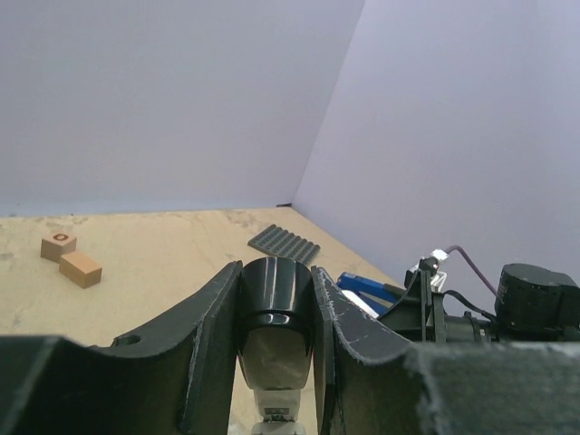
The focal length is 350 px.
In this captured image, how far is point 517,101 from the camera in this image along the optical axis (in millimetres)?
650

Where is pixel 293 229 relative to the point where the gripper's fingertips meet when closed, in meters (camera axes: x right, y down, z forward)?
(0.002, -0.001, 0.723)

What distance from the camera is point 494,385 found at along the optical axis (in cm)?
3.1

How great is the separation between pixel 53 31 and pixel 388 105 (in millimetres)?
654

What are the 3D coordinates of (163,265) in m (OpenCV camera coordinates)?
(-0.211, 0.073, 0.561)

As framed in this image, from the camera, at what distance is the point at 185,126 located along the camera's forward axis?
0.696 m

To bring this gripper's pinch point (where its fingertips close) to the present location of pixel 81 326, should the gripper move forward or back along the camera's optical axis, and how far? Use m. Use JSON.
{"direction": "forward", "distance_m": 0.256}

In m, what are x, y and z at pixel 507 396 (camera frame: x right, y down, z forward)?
(0.019, 0.016, 0.031)

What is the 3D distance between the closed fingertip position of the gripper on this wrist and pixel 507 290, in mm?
297

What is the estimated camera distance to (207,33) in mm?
634

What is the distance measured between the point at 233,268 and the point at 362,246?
0.779 meters

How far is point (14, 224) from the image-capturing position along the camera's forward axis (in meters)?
0.527

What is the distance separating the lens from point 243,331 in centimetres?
12.0

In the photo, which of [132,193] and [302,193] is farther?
[302,193]

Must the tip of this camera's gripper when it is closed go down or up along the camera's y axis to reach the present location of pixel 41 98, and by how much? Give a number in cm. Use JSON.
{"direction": "up", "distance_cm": 20.6}

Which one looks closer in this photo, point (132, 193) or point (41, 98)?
point (41, 98)

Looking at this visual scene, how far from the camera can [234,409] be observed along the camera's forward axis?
376 millimetres

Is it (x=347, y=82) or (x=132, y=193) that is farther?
(x=347, y=82)

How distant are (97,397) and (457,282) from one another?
2.601ft

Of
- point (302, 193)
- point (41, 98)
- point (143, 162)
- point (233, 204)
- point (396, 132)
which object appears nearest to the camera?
point (41, 98)

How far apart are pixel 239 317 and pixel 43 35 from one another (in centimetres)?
57.1

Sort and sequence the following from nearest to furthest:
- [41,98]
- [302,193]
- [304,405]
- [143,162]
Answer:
[304,405] → [41,98] → [143,162] → [302,193]

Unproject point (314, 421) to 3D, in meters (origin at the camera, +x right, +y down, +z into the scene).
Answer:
(0.021, 0.226, 0.394)

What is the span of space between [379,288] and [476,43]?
518mm

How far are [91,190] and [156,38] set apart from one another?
28.9 centimetres

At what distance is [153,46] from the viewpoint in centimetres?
58.4

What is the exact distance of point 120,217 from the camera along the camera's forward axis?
64.6cm
